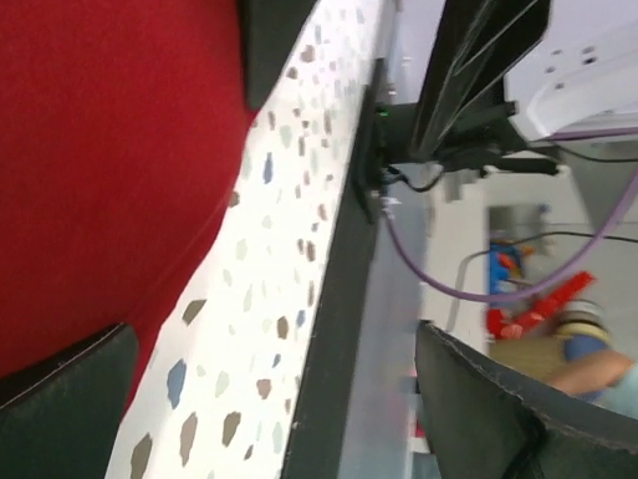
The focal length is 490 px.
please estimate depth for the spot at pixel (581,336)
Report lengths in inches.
88.9 inches
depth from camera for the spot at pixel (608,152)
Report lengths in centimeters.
75.3 centimeters
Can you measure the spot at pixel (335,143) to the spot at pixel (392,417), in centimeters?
37.9 centimeters
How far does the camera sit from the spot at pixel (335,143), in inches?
16.2 inches
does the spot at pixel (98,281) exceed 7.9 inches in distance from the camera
no
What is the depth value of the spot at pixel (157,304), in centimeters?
17.7 centimeters
